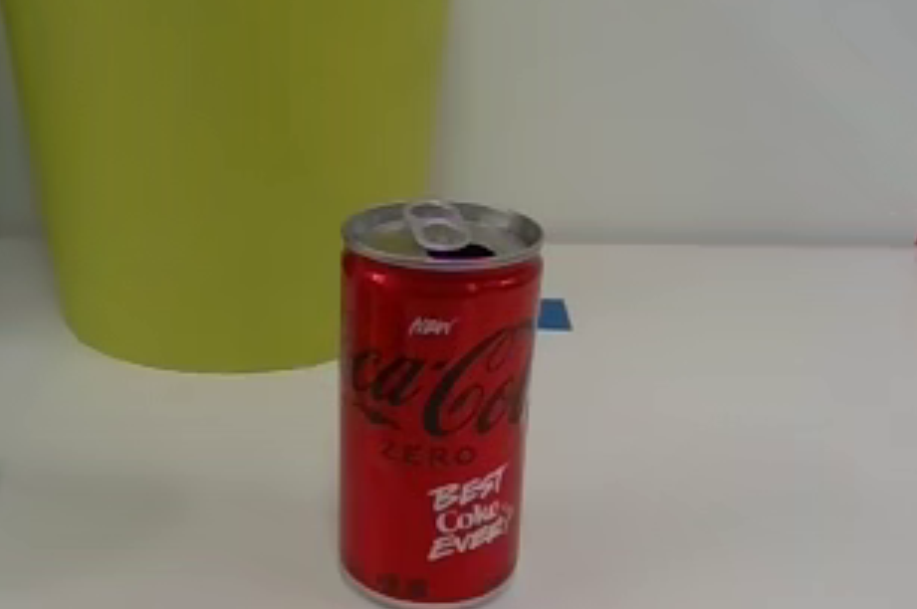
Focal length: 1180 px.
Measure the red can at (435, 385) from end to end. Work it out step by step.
Real size ≈ 11.0 cm
Edges: (423, 607), (445, 204)
Size in pixels = √((445 - 423)² + (607 - 204)²) = 404 px
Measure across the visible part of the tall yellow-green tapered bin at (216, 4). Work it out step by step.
Real size ≈ 16.6 cm
Edges: (10, 44), (443, 44)
Size in pixels = 443 - 10 = 433 px
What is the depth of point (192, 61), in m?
0.408
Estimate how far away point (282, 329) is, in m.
0.466
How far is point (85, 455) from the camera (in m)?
0.409
